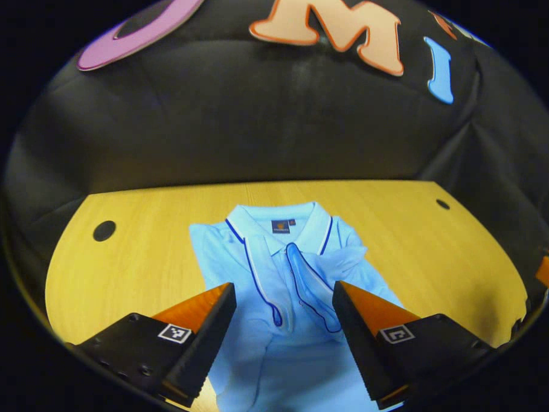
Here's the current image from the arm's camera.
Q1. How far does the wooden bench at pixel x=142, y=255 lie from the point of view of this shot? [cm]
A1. Roughly 22.9 centimetres.

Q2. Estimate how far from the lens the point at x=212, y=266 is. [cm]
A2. About 23.0 centimetres.

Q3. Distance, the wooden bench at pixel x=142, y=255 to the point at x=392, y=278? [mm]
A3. Around 368 millimetres, point to point.

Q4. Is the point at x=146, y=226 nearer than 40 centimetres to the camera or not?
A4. yep

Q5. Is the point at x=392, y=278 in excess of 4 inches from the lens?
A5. yep

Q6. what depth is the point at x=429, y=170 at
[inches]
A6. It's roughly 19.6 inches from the lens.

